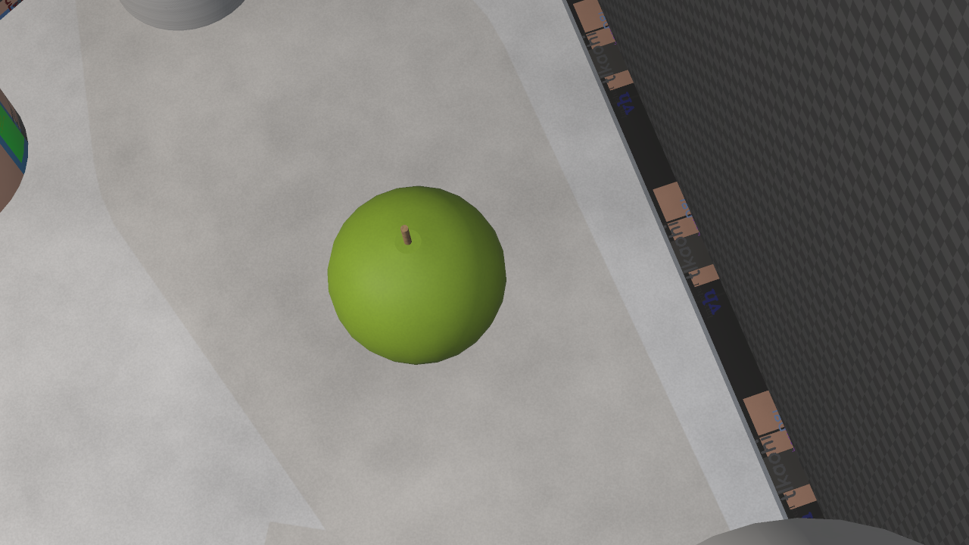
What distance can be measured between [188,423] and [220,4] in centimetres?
16.7

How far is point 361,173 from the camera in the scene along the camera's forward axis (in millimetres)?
563

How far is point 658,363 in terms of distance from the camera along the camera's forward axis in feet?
1.725

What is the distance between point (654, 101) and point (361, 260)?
0.916 meters

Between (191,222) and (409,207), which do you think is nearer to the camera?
(409,207)

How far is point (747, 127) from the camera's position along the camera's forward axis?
1097 mm

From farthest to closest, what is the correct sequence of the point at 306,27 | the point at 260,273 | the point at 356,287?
1. the point at 306,27
2. the point at 260,273
3. the point at 356,287

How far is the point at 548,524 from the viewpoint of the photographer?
506 mm

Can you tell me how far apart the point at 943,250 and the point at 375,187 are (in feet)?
1.225

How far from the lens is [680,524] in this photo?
19.82 inches

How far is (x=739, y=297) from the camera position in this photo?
1300 millimetres

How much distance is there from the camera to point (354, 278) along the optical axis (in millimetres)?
492

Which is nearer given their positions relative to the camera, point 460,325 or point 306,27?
point 460,325

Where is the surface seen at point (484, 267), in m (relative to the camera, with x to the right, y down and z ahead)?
(0.000, -0.002, 0.495)

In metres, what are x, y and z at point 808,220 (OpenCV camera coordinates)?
(0.220, -0.035, 1.023)

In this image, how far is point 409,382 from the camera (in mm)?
529

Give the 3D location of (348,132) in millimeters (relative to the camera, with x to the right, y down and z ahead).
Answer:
(-51, -53, 570)

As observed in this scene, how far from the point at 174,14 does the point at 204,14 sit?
0.038ft

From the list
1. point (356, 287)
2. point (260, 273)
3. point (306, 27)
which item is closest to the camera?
point (356, 287)

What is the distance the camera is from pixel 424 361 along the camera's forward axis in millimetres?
506

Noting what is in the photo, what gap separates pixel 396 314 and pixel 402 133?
0.104 m

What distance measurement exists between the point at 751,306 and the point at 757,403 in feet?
0.303
